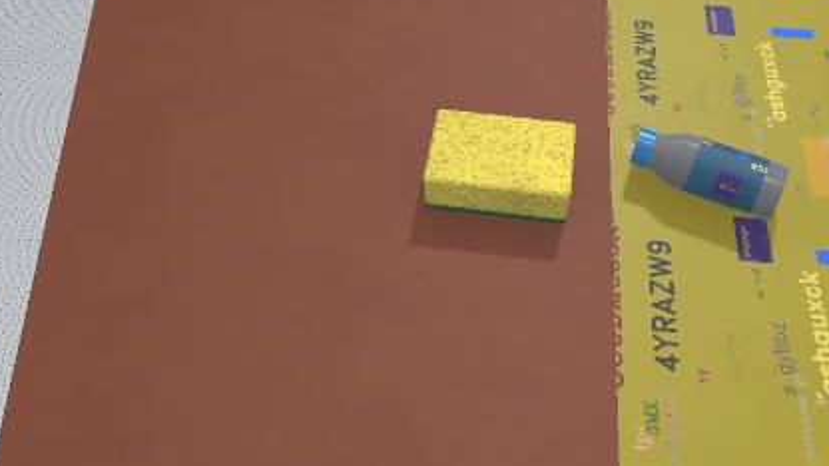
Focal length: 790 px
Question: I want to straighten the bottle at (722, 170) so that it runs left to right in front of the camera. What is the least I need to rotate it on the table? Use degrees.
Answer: Approx. 26 degrees.

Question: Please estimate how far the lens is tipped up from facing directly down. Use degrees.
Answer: Approx. 32 degrees.

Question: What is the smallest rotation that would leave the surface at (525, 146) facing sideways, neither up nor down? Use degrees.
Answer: Approx. 90 degrees.

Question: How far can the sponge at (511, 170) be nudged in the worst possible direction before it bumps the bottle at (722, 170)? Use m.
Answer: Approx. 0.045 m.

